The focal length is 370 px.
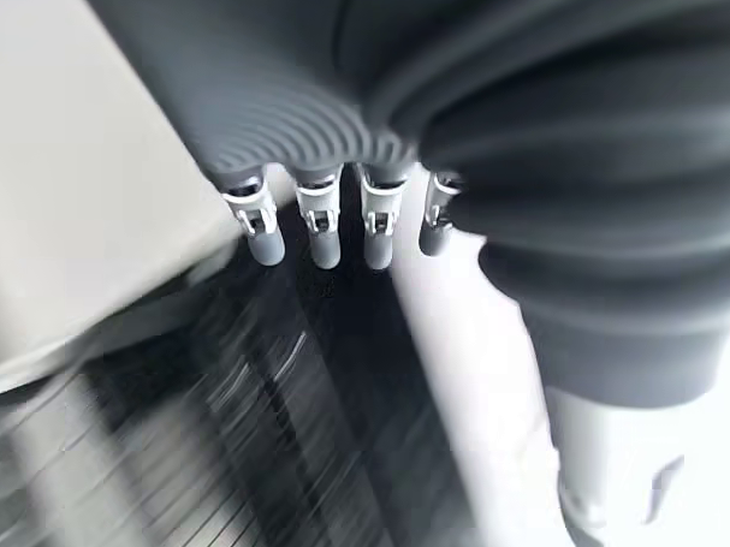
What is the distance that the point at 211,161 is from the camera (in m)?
0.100

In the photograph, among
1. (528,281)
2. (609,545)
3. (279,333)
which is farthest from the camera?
(279,333)

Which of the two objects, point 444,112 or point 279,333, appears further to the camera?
point 279,333

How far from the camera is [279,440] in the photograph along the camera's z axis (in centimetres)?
53.2

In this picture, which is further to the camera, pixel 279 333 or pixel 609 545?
pixel 279 333

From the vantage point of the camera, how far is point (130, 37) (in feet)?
0.235

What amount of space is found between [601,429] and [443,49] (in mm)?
136

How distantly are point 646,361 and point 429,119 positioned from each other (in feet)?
0.279

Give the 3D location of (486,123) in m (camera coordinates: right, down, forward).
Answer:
(0.020, -0.025, 0.063)

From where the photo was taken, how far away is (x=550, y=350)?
11.2 cm

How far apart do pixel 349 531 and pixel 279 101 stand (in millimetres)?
582

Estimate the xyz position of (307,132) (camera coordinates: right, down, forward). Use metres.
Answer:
(-0.013, -0.031, 0.088)

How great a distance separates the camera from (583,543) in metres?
0.200

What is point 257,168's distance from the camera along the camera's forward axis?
14.4 centimetres

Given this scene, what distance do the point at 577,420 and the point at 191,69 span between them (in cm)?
15.3

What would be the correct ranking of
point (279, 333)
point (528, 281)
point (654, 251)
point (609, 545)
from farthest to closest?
point (279, 333) > point (609, 545) > point (528, 281) > point (654, 251)

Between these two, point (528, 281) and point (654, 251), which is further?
point (528, 281)

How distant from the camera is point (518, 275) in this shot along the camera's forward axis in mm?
90

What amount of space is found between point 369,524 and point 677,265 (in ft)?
1.801

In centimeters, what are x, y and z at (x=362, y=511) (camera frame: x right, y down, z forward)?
(-0.3, 32.5, 49.4)

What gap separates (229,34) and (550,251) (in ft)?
0.240

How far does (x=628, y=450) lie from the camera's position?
0.458ft

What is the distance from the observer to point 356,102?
7.7 cm
